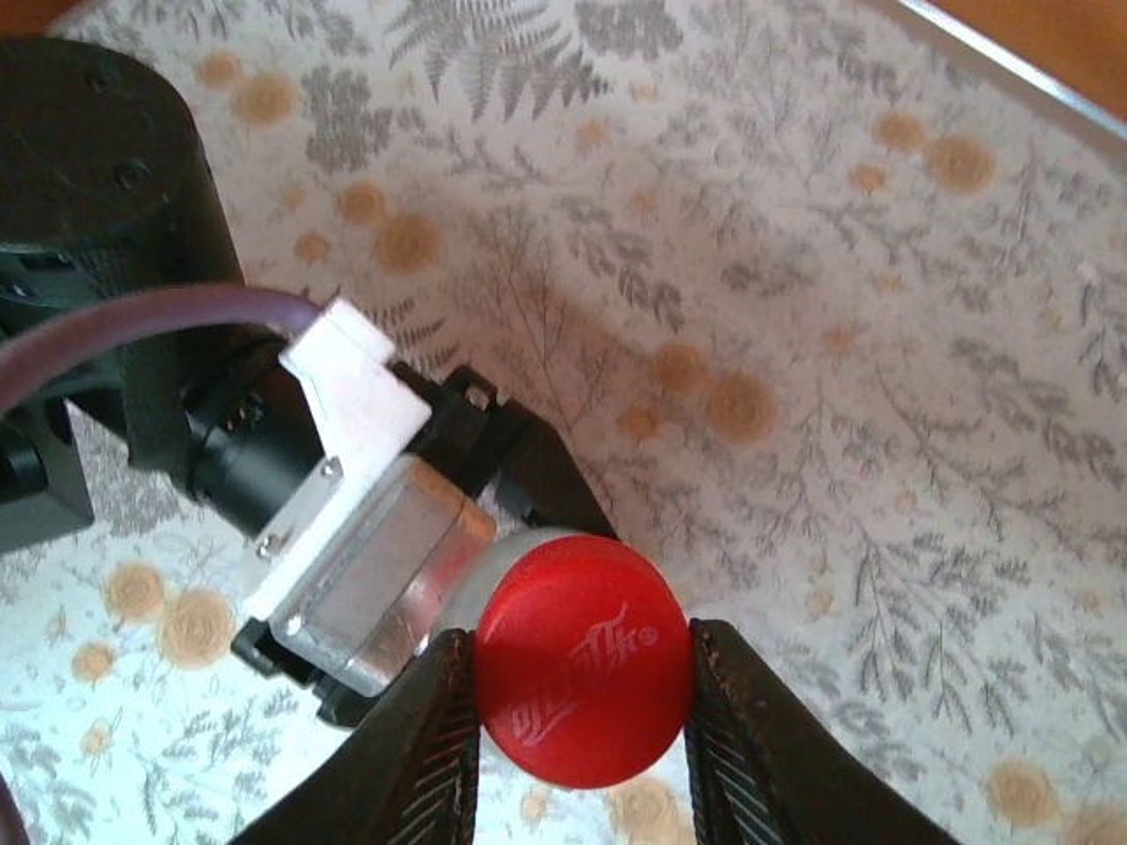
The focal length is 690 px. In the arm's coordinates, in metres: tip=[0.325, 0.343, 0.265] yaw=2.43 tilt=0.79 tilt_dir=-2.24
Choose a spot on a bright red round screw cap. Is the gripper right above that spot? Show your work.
Bright red round screw cap: pixel (585, 646)
Going straight down, the gripper lands at: (580, 658)
Offset right in the picture: about 0.002 m
Offset up in the picture: about 0.001 m
Picture right, in the arm's axes = (cos(yaw), sin(yaw)) = (cos(2.43), sin(2.43)) = (-0.757, 0.653)
Picture up, in the arm's axes = (-sin(yaw), cos(yaw)) = (-0.653, -0.757)
Move = offset right * picture right + offset up * picture up = 0.002 * (-0.757, 0.653) + 0.001 * (-0.653, -0.757) = (-0.002, 0.001) m
New position = tip + move = (0.325, 0.343) + (-0.002, 0.001) = (0.323, 0.344) m
Length of the move = sqrt((-0.002)^2 + 0.001^2) = 0.002 m
Lined up (within 0.02 m)? 0.002 < 0.02, so yes
